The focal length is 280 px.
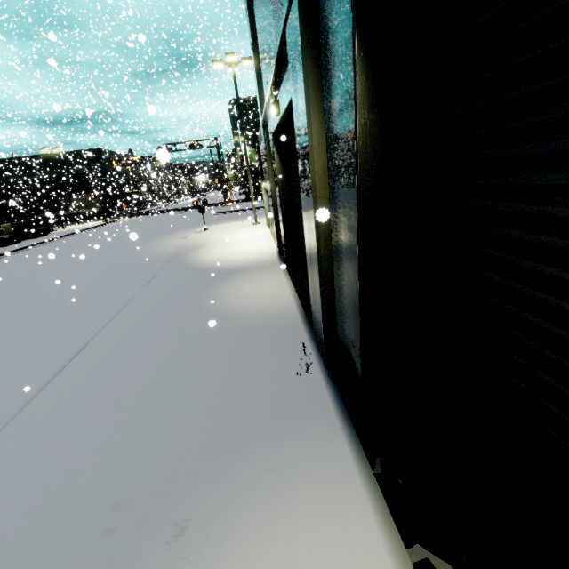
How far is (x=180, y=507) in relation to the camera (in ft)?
9.53

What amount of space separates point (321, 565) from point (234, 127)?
182ft

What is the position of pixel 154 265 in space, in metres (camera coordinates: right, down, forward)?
(-6.36, -0.93, 13.90)

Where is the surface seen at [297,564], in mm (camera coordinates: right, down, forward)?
(107, 2332, 2365)

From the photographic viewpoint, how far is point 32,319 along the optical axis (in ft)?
29.6

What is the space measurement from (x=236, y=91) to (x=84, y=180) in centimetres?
4218

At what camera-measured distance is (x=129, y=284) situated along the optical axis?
11.4 meters

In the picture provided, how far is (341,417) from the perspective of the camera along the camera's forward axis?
3.71m

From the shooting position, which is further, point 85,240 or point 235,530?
point 85,240

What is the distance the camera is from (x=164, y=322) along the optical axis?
23.2 feet

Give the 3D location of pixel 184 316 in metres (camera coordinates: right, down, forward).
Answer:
(-2.54, 0.82, 7.22)

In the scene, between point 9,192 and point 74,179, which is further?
point 74,179

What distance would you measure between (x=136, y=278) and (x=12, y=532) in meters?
10.2

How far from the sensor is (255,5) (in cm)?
870

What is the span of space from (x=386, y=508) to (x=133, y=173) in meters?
71.5

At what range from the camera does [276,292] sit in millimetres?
8086

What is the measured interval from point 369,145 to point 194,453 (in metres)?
3.91

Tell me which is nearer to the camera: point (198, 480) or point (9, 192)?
point (198, 480)

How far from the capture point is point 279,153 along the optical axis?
9820mm

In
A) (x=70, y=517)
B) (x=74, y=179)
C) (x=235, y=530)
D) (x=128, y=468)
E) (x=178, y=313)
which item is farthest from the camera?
(x=74, y=179)

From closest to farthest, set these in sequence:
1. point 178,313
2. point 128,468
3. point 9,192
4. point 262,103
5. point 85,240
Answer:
point 128,468 → point 178,313 → point 262,103 → point 85,240 → point 9,192

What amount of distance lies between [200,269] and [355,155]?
372 inches

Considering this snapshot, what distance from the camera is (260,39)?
8875 mm
